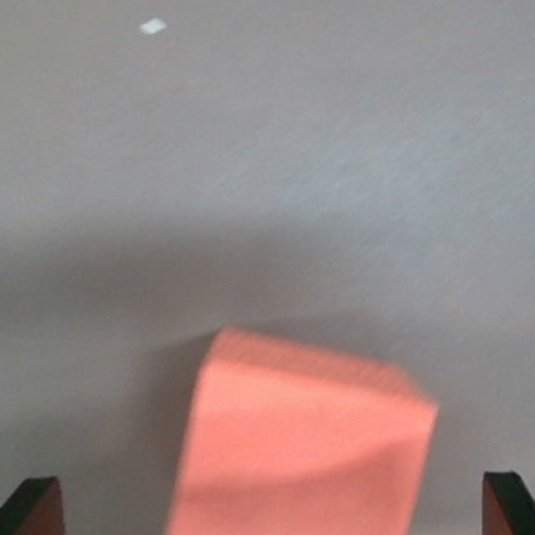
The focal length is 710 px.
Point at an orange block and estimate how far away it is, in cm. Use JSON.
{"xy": [306, 438], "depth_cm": 18.6}
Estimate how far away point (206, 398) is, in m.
0.187
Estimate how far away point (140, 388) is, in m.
0.232
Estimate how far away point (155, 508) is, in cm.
23.2
